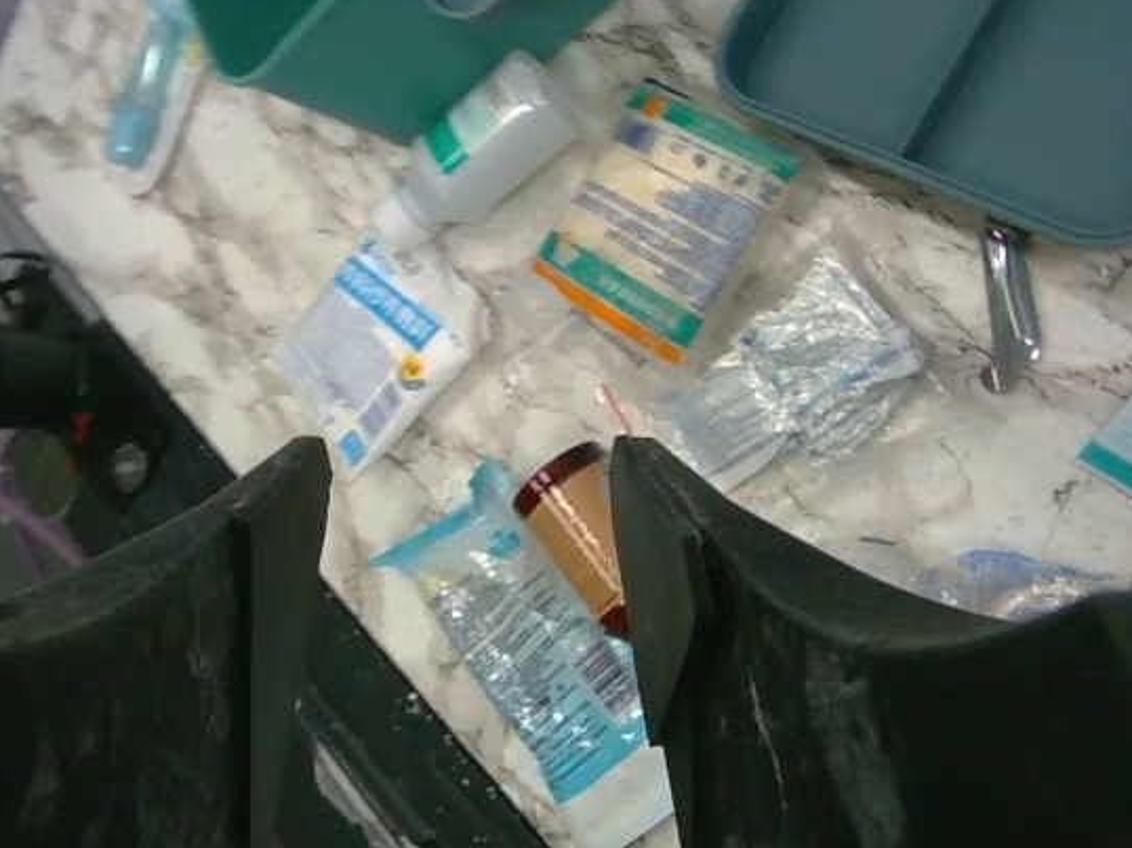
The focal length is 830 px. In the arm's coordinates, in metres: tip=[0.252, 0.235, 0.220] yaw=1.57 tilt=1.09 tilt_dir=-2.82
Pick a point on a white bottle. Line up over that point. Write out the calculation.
White bottle: pixel (518, 118)
Where the gripper would land: (749, 447)
Error right in the image ~ -0.076 m
Error up in the image ~ 0.134 m
Image right, in the arm's axes = (cos(yaw), sin(yaw)) = (cos(1.57), sin(1.57)) = (0.001, 1.000)
Image up, in the arm's axes = (-sin(yaw), cos(yaw)) = (-1.000, 0.001)
Move = error right * image right + error up * image up = -0.076 * (0.001, 1.000) + 0.134 * (-1.000, 0.001) = (-0.134, -0.076) m
Target = tip + move = (0.252, 0.235) + (-0.134, -0.076) = (0.118, 0.159) m
Distance to move = sqrt((-0.134)**2 + (-0.076)**2) = 0.154 m
Lined up before moving (within 0.02 m)? 0.154 >= 0.02, so no
